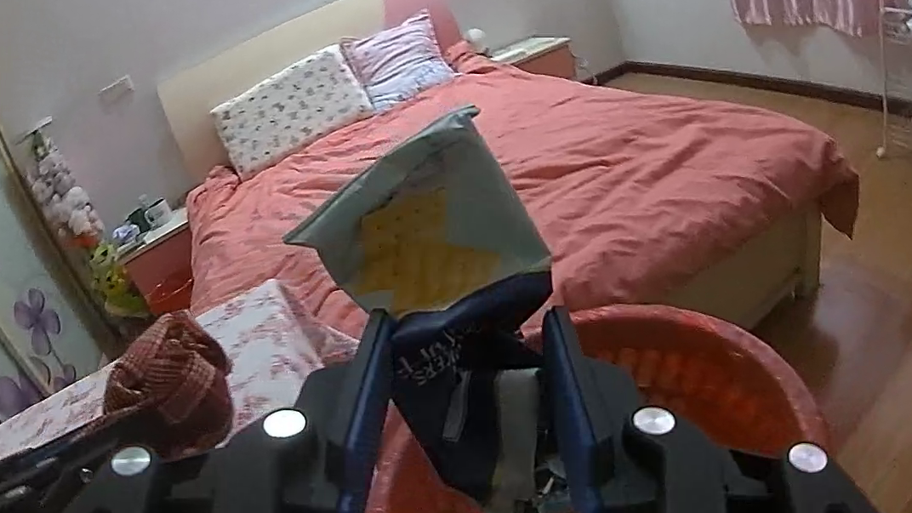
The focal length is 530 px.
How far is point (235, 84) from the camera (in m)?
2.22
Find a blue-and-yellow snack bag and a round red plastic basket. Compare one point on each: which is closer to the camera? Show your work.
Blue-and-yellow snack bag: pixel (432, 232), depth ≈ 12.3 cm
Round red plastic basket: pixel (772, 394), depth ≈ 26.7 cm
Depths: 12.3 < 26.7
Closer to the camera: blue-and-yellow snack bag
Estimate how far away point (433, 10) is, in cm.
252.3
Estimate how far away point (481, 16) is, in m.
2.74
